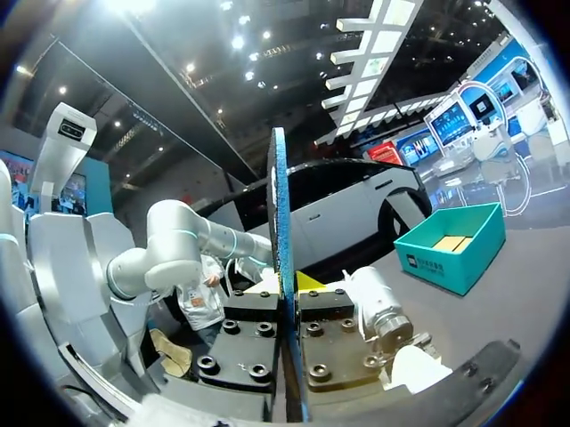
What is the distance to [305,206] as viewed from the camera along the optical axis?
261.4 centimetres

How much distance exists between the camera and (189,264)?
0.33 m

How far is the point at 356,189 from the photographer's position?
2604 millimetres

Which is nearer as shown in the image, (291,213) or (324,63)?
(291,213)

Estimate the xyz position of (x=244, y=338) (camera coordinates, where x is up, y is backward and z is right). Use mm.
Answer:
(-54, -61, -18)

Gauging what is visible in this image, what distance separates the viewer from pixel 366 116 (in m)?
5.42

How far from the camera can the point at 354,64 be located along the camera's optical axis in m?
3.71

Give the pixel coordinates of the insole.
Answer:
[279,221]

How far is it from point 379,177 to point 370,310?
263.0 centimetres

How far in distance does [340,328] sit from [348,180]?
2.79 metres

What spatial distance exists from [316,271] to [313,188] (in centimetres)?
121.5

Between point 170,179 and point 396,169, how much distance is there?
18.542 feet

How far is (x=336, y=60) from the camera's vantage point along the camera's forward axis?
3.56m

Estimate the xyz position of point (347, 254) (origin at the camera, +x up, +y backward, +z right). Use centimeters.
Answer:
(-72.0, -258.7, 85.0)

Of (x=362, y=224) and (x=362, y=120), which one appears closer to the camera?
(x=362, y=224)

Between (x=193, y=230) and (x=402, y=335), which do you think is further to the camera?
(x=193, y=230)

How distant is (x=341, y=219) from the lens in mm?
2600

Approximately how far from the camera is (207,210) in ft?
9.34
